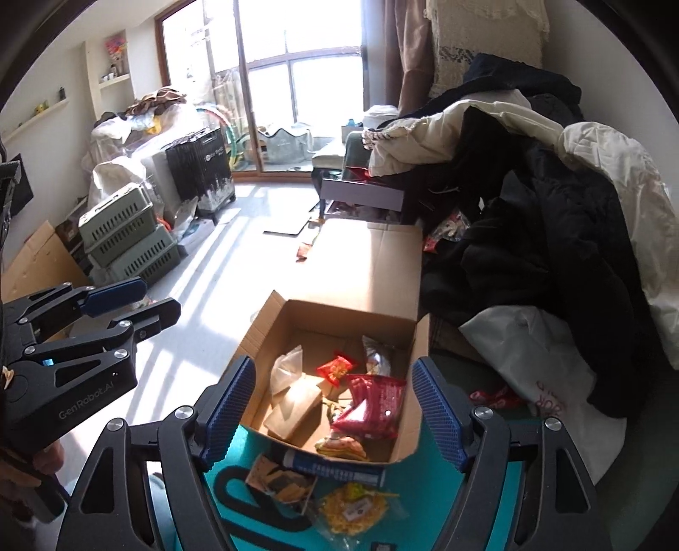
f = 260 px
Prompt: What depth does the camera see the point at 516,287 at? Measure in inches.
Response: 12.1 in

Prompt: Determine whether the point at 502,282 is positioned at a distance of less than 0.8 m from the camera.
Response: Yes

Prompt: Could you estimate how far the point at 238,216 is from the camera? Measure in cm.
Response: 173.2 cm

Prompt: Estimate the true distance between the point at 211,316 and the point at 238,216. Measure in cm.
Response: 91.1 cm

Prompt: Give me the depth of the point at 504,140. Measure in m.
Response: 0.350 m

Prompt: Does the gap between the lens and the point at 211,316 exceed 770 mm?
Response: Yes

